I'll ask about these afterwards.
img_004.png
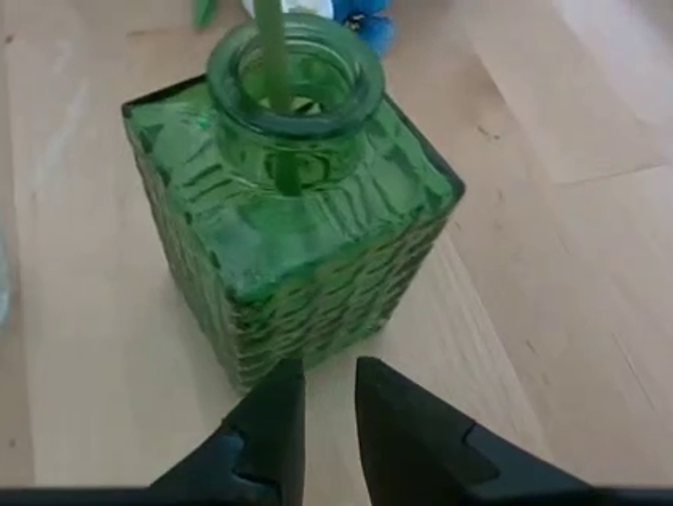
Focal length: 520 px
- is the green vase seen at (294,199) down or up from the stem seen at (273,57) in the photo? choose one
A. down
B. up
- A
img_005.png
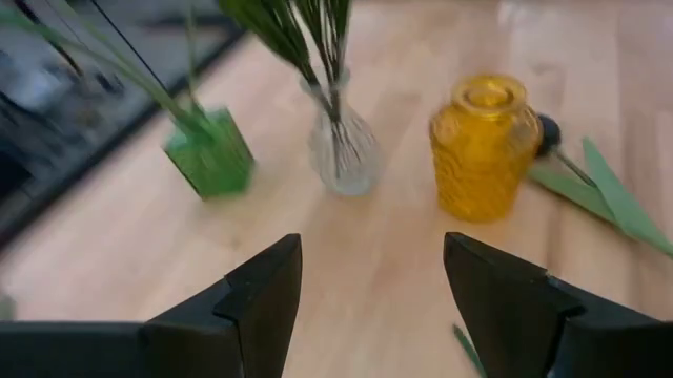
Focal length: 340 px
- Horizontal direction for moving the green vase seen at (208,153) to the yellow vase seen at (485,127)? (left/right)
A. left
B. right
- B
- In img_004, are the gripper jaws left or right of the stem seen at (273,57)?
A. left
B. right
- B
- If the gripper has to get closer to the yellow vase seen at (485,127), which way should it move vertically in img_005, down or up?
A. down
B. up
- B
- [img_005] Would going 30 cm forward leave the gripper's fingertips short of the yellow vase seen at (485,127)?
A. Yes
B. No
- B
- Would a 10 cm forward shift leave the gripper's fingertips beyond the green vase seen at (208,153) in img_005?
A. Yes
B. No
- B
